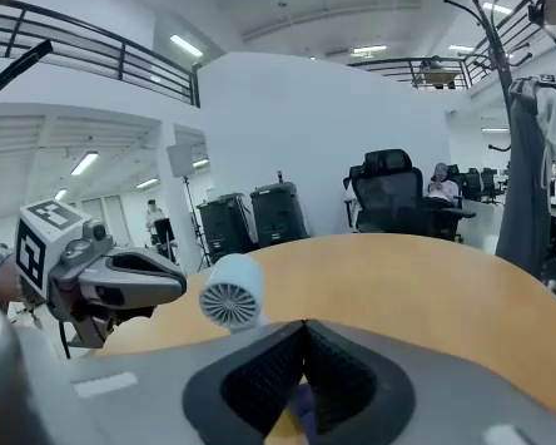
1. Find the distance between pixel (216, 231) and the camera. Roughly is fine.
246 centimetres
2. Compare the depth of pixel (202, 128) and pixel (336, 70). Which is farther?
pixel (202, 128)
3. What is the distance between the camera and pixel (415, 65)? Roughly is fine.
263 centimetres
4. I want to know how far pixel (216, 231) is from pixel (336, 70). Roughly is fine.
271 centimetres
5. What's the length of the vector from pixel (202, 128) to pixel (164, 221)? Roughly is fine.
167 centimetres
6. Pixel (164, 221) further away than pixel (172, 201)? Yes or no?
yes
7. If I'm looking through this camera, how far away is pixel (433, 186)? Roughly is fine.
172 centimetres
